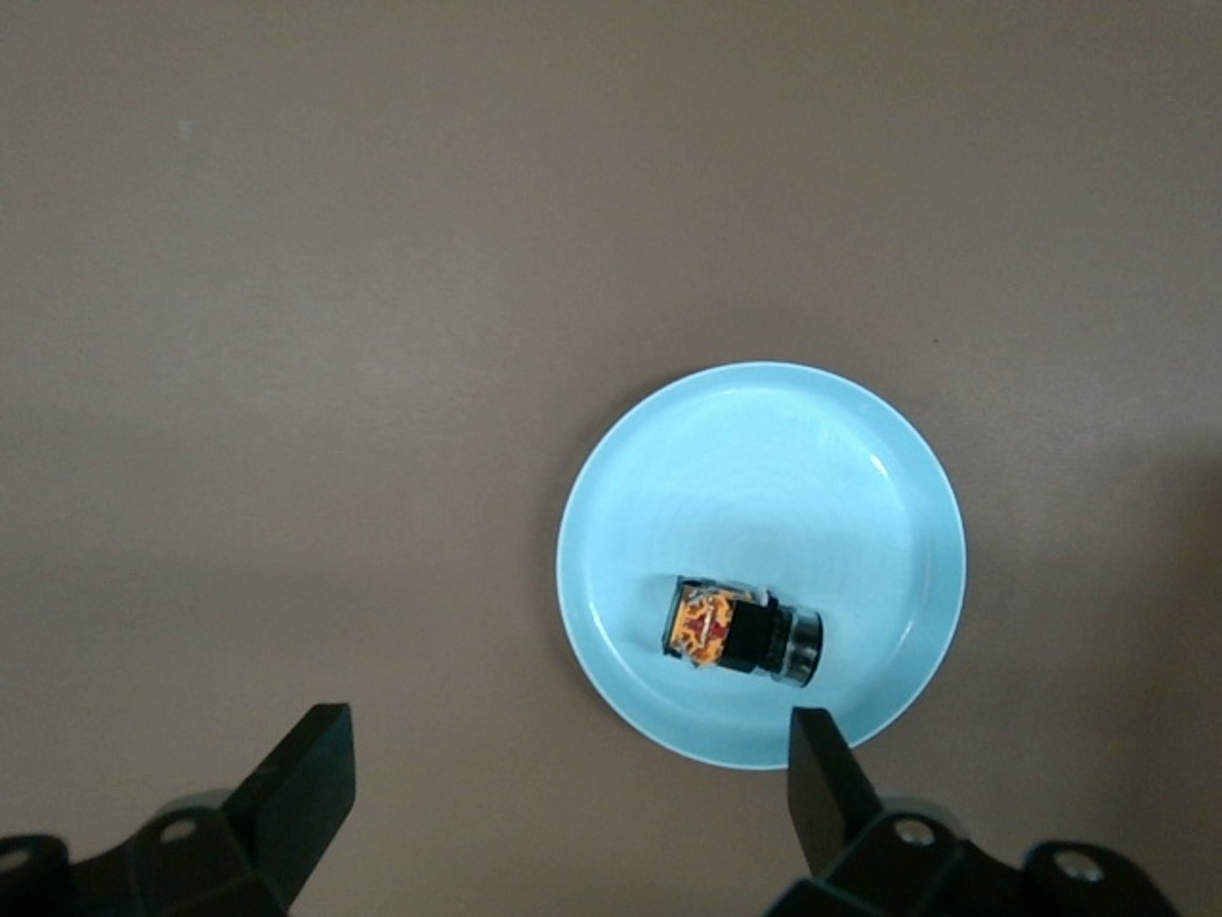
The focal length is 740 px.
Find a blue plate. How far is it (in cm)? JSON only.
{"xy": [774, 476], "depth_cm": 34.6}
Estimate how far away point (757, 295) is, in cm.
34.8
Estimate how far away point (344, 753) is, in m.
0.15
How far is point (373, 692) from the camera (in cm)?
35.1
